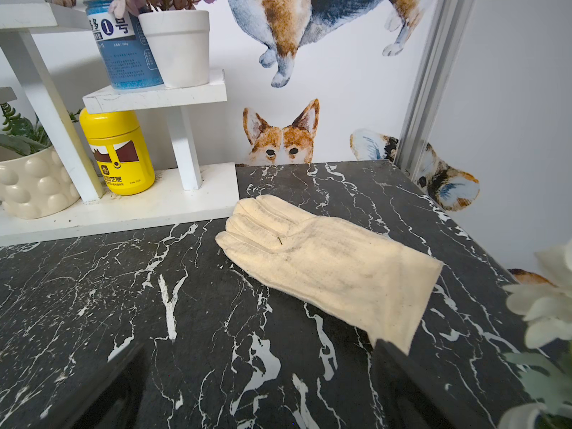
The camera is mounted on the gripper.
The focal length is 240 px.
**Question:** Where's the cream work glove at (x=329, y=267) relative to the claw, left or right?
**Answer:** right

**Question:** What is the forward (approach-axis) distance from the jaw tips to the cream work glove at (x=329, y=267) (centimetres)?
**Answer:** 14.1cm

